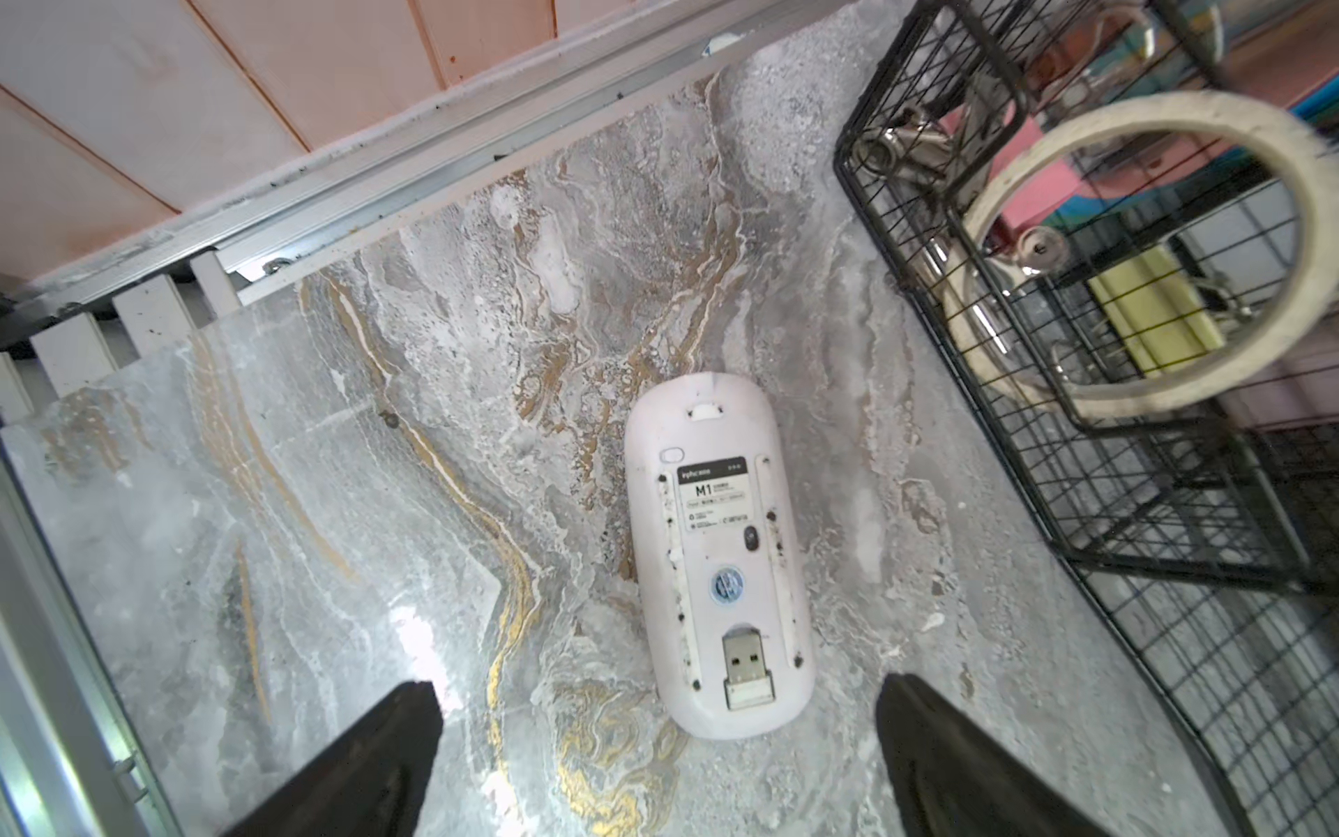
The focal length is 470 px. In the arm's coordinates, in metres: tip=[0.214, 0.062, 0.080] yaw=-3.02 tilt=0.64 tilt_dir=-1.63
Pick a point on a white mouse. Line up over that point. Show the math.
White mouse: at (708, 498)
Going straight down, the gripper lands at: (632, 615)
Error right in the image ≈ 0.022 m
Error up in the image ≈ 0.038 m
Image right, in the arm's axes = (cos(yaw), sin(yaw)) = (cos(-3.02), sin(-3.02)) = (-0.993, -0.121)
Image up, in the arm's axes = (-sin(yaw), cos(yaw)) = (0.121, -0.993)
Move = error right * image right + error up * image up = 0.022 * (-0.993, -0.121) + 0.038 * (0.121, -0.993) = (-0.017, -0.040) m
New position = tip + move = (0.214, 0.062) + (-0.017, -0.040) = (0.197, 0.022) m
Length of the move = sqrt((-0.017)^2 + (-0.040)^2) = 0.043 m
Lined up before the move (within 0.02 m)? 0.043 >= 0.02, so no
